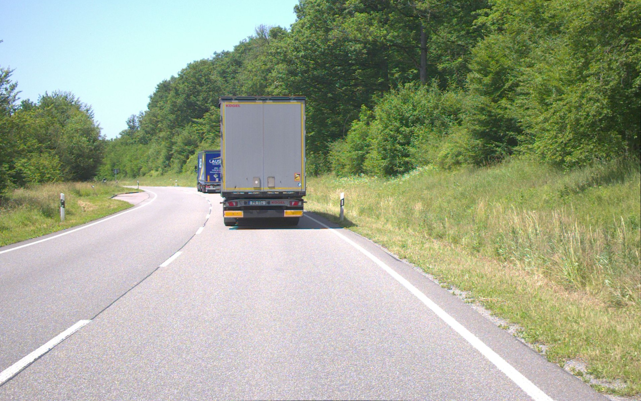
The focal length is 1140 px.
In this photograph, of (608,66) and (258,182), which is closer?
(608,66)

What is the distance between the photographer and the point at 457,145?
188 ft

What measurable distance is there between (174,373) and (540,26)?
141 feet

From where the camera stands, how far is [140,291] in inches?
619

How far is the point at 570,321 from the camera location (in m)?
12.4

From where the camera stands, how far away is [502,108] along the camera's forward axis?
47329 mm

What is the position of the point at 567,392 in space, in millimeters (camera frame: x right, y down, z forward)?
(1803, 1412, 8293)

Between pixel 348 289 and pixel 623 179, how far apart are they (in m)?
13.9

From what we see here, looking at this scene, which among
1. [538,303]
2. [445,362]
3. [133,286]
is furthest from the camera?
[133,286]

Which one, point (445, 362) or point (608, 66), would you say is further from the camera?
point (608, 66)

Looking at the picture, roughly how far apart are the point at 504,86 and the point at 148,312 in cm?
3715

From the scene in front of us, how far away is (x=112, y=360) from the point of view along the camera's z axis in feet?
32.1

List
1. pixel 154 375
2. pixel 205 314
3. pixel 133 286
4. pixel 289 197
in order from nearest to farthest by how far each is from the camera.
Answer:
pixel 154 375, pixel 205 314, pixel 133 286, pixel 289 197

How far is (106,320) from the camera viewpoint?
41.0 feet

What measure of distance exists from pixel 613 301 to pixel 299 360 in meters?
6.43

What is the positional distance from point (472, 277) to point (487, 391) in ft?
29.9

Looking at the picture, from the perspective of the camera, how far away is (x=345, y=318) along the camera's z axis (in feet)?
41.5

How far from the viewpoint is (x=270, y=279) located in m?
17.5

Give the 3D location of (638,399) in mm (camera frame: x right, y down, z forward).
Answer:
(2214, 1392, 7908)

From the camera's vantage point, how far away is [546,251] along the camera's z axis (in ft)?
64.1

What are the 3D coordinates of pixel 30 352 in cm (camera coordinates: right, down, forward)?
(-254, 137, 1009)

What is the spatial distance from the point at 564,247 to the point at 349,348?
9.29 meters
